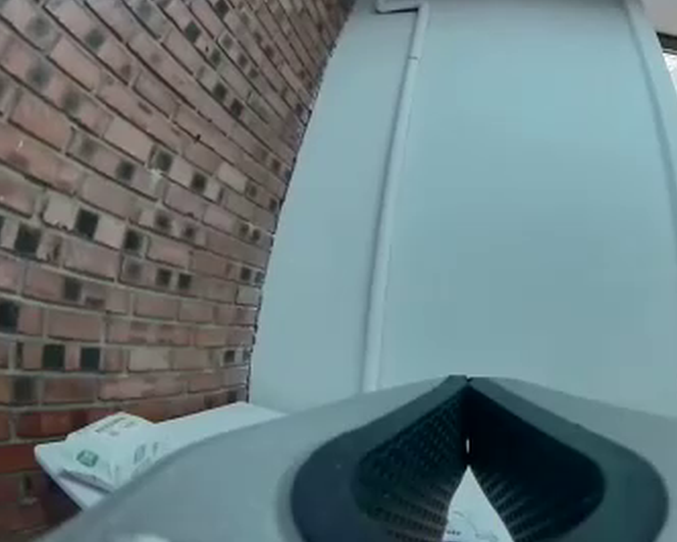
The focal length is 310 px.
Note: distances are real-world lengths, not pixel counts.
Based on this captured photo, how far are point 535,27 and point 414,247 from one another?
1047mm

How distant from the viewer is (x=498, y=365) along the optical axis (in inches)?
28.33

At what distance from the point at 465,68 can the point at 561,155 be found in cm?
50.5

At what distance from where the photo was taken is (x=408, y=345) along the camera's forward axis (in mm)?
835

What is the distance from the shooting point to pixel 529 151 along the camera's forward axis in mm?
762

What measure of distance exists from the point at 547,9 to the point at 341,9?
932mm

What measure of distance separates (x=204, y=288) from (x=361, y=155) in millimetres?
619

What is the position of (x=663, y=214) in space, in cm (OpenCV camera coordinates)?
(92.0, -13.9, 54.4)

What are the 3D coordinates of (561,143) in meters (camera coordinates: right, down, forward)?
(0.666, -0.396, 0.718)

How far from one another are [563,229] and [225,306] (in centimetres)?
98.8

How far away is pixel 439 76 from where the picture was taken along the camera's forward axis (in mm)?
948

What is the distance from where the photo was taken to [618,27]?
2.133ft

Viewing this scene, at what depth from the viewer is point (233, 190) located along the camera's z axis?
2.940 ft

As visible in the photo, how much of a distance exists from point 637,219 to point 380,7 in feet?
4.622

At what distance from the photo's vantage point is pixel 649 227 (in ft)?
1.853

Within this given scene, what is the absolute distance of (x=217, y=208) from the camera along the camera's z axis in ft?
2.811

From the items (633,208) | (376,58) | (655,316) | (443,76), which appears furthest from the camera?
(376,58)

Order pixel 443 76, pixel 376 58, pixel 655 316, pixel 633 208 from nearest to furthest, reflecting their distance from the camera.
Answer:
1. pixel 655 316
2. pixel 633 208
3. pixel 443 76
4. pixel 376 58

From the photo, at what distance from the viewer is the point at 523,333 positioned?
0.703m

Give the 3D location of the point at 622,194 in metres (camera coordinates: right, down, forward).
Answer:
(0.809, -0.210, 0.613)

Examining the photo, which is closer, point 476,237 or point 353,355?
point 476,237

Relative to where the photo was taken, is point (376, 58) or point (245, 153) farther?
point (376, 58)

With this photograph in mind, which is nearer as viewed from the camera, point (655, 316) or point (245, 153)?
point (655, 316)
